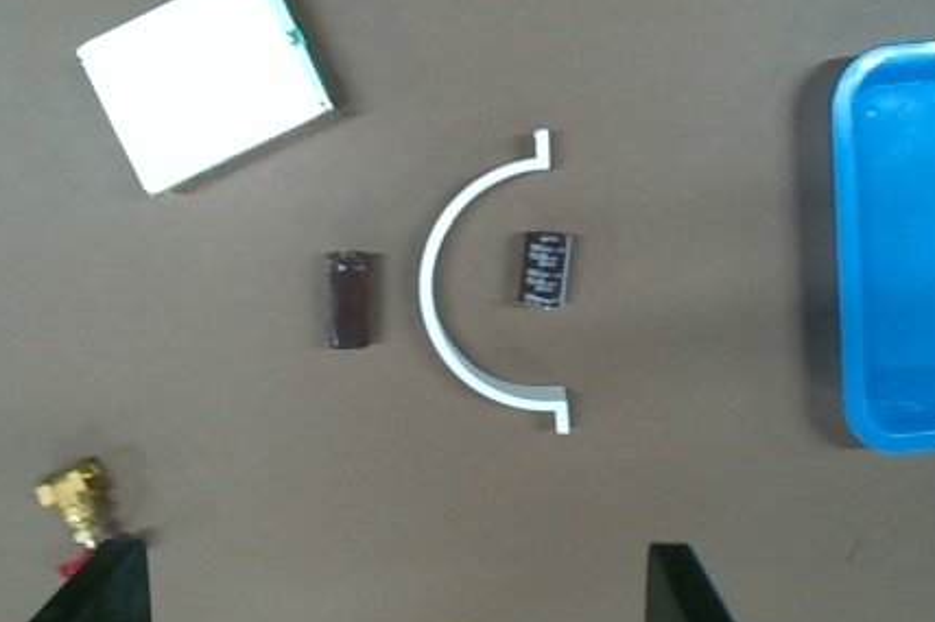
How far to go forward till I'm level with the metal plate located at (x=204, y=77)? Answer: Still 14.5 in.
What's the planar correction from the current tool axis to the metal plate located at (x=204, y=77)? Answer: It's 5.6 in to the left and 5.8 in up in the gripper's frame.
